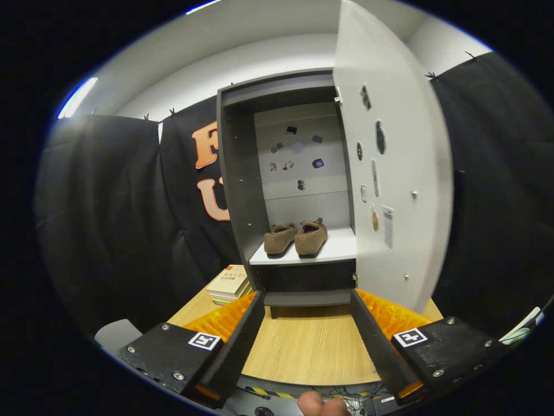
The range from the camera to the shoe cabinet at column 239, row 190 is 57 cm.
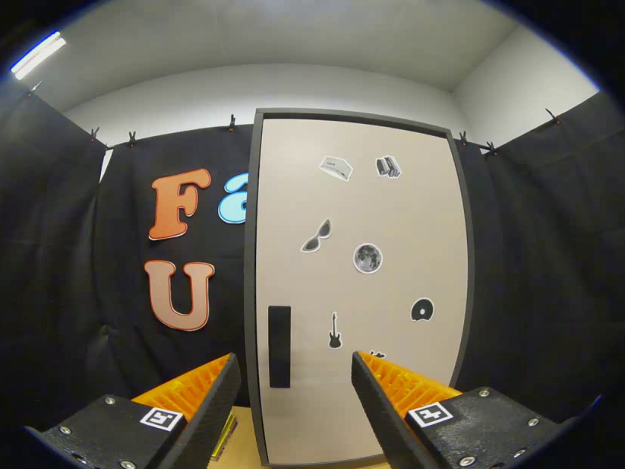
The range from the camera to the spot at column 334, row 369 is 30 cm.
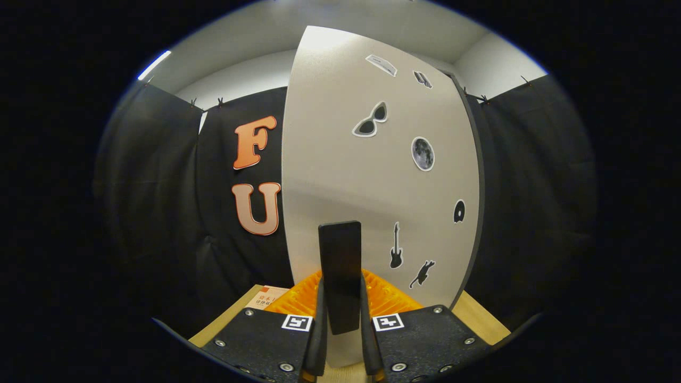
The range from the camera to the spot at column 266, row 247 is 76 cm.
